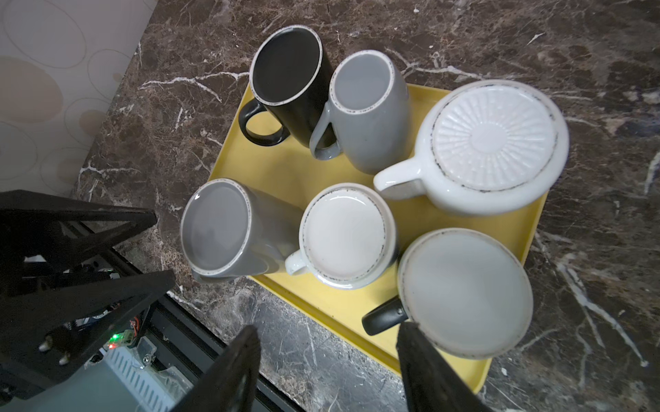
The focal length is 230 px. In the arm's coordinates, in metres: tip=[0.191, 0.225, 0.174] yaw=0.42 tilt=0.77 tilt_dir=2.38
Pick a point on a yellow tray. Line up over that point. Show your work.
Yellow tray: at (280, 169)
Going straight down, the gripper lands at: (381, 290)
Error right in the image ≈ -0.125 m
Error up in the image ≈ 0.144 m
Image right, in the arm's axes = (cos(yaw), sin(yaw)) = (cos(0.42), sin(0.42)) = (0.913, 0.408)
Image up, in the arm's axes = (-sin(yaw), cos(yaw)) = (-0.408, 0.913)
Move = error right × image right + error up × image up = -0.125 × (0.913, 0.408) + 0.144 × (-0.408, 0.913) = (-0.173, 0.080) m
Goal = tip + move = (0.191, 0.225) + (-0.173, 0.080) = (0.018, 0.305) m
Length of the move = √((-0.173)² + 0.080²) = 0.191 m
Lined up already (within 0.02 m)? 0.191 ≥ 0.02, so no
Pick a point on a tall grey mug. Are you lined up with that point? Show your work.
Tall grey mug: at (367, 107)
Going straight down, the gripper lands at: (381, 290)
Error right in the image ≈ 0.012 m (as if seen from straight overhead; perspective puts the point's pixel left of the landing spot)
Error up in the image ≈ 0.135 m
Image right, in the arm's axes = (cos(yaw), sin(yaw)) = (cos(0.42), sin(0.42)) = (0.913, 0.408)
Image up, in the arm's axes = (-sin(yaw), cos(yaw)) = (-0.408, 0.913)
Move = error right × image right + error up × image up = 0.012 × (0.913, 0.408) + 0.135 × (-0.408, 0.913) = (-0.044, 0.128) m
Goal = tip + move = (0.191, 0.225) + (-0.044, 0.128) = (0.147, 0.353) m
Length of the move = √((-0.044)² + 0.128²) = 0.135 m
Lined up (within 0.02 m)? 0.135 ≥ 0.02, so no
